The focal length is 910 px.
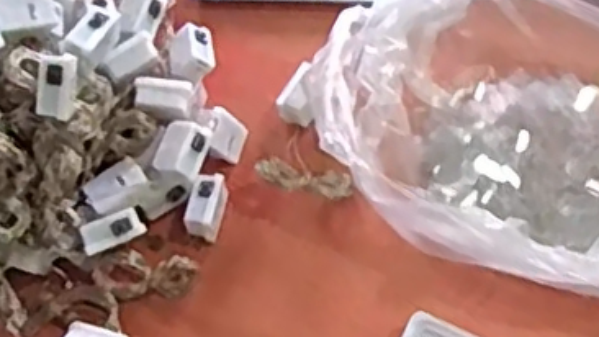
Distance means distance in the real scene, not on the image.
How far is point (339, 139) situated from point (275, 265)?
0.249 ft

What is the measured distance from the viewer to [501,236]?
0.375 m

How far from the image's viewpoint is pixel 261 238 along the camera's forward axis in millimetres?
431

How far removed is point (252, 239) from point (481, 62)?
5.67 inches

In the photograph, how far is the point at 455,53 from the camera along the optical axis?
449 millimetres

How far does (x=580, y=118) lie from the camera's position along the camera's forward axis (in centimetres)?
43.2

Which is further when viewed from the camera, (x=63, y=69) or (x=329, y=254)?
(x=329, y=254)

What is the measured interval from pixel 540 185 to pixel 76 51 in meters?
0.218

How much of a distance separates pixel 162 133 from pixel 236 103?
1.89 inches

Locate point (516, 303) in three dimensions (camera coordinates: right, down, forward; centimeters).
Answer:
(9.7, 6.0, 40.3)

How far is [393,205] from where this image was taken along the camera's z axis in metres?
0.390

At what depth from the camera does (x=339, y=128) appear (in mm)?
386

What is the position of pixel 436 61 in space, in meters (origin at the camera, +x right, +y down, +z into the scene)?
(0.069, -0.054, 0.451)

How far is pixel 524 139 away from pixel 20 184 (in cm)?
23.3

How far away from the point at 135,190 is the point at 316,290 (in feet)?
0.310

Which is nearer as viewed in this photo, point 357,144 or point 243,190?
point 357,144

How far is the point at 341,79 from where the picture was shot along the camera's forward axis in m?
0.398

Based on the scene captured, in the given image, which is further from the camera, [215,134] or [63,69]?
[215,134]

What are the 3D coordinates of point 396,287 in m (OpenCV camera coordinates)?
(0.044, 0.054, 0.412)

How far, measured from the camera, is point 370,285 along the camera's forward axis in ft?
1.360

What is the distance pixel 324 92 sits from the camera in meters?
0.395
